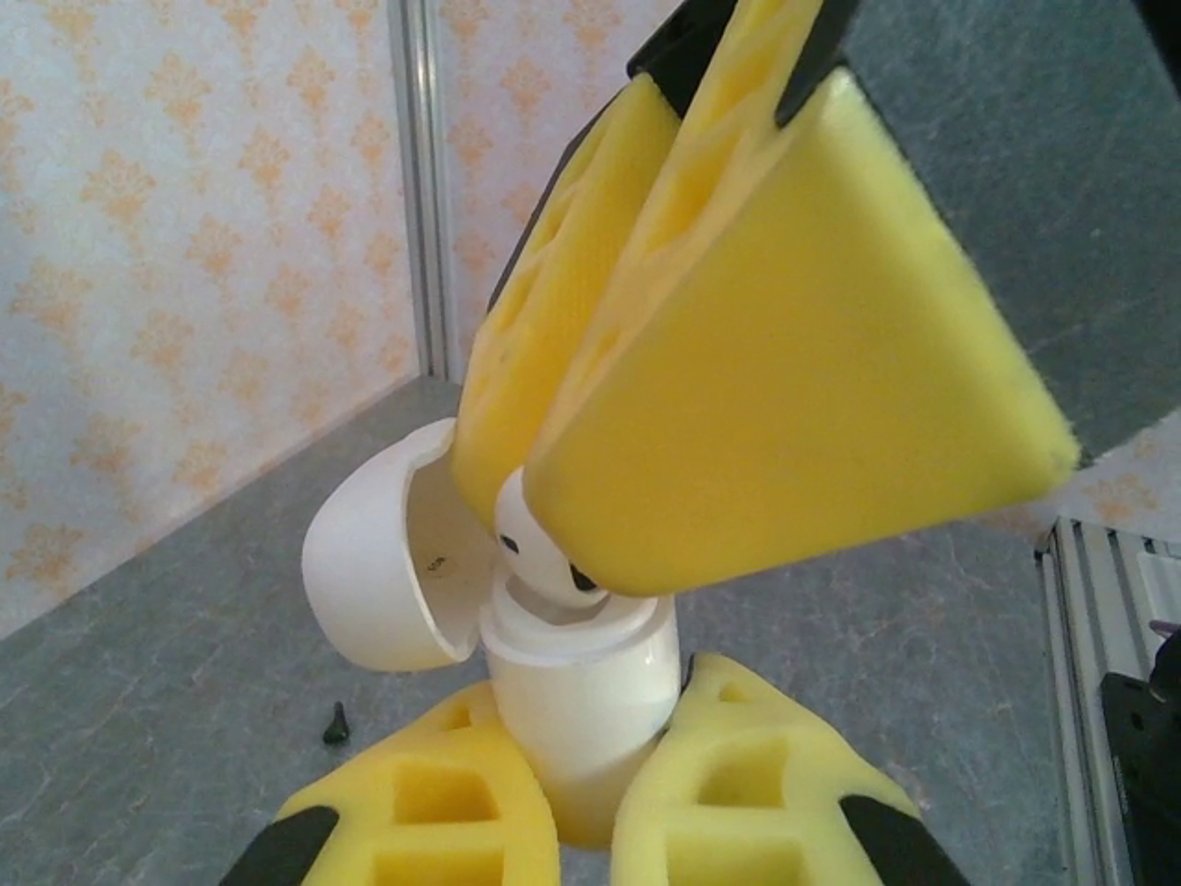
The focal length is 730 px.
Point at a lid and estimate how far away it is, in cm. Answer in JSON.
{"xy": [399, 558], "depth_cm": 6.7}
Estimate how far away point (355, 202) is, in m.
0.768
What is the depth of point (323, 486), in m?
0.710
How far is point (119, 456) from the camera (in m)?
0.597
